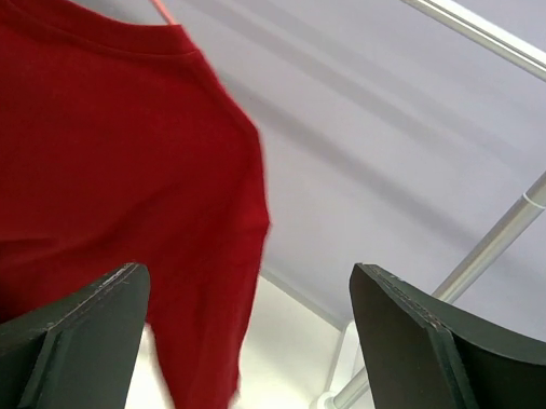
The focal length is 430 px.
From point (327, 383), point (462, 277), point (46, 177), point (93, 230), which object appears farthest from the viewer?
point (327, 383)

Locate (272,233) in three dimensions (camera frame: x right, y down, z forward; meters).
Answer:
(-0.002, 0.053, 0.775)

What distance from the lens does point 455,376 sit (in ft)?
0.244

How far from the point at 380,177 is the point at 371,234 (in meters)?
0.101

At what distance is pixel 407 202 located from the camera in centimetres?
65.3

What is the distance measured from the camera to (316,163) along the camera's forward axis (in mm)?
682

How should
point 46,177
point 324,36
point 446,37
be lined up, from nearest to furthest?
point 46,177 → point 446,37 → point 324,36

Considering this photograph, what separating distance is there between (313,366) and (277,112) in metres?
0.412

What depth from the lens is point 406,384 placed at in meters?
0.098

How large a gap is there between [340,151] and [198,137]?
0.381m

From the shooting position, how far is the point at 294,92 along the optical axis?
647 mm

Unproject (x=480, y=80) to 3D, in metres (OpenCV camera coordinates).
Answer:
(0.258, -0.154, 0.544)

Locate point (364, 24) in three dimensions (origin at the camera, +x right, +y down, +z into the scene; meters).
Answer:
(0.118, -0.235, 0.565)

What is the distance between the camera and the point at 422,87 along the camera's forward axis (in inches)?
22.65

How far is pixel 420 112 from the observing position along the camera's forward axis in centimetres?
59.0

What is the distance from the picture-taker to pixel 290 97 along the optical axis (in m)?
0.651

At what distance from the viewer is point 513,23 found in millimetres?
504

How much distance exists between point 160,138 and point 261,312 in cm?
48.5

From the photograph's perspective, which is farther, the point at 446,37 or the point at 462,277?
the point at 446,37

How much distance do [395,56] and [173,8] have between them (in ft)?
1.144

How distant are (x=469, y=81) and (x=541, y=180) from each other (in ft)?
0.733

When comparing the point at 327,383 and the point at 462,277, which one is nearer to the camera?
the point at 462,277

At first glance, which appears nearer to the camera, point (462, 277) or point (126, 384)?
point (126, 384)
